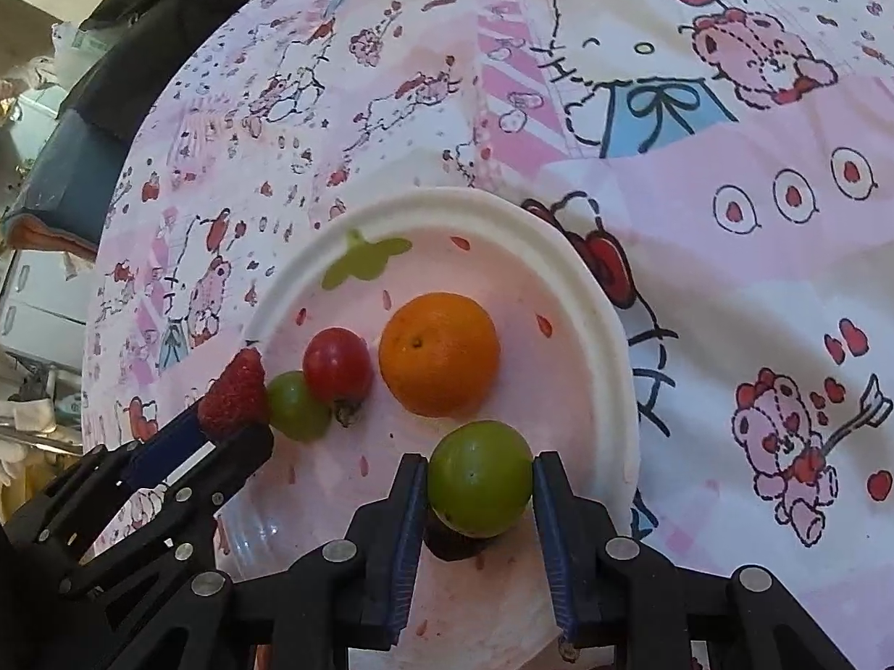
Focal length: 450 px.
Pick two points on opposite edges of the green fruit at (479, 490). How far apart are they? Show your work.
True size ~ 3.3 cm
Edge pixels: (478, 537), (481, 421)
Size in the image = sqrt((481 - 478)**2 + (537 - 421)**2) = 116 px
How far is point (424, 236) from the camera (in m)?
0.18
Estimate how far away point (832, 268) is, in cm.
9.5
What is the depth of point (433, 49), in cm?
21.7
